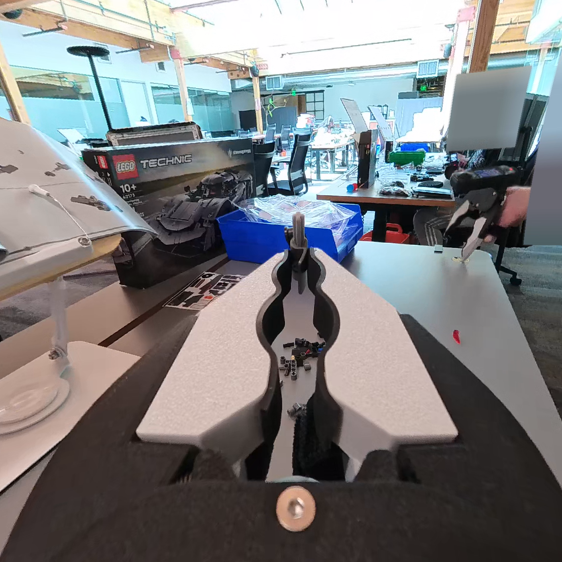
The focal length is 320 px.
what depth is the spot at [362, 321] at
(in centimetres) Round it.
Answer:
9 centimetres or so.
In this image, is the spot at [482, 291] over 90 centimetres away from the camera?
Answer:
nope
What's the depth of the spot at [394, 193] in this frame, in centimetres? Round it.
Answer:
Roughly 177 centimetres from the viewpoint.
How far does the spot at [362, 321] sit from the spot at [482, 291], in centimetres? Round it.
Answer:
About 59 centimetres apart.
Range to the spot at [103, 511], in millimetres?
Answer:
The depth is 53 millimetres.
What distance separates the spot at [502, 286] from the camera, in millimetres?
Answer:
About 576 millimetres from the camera.
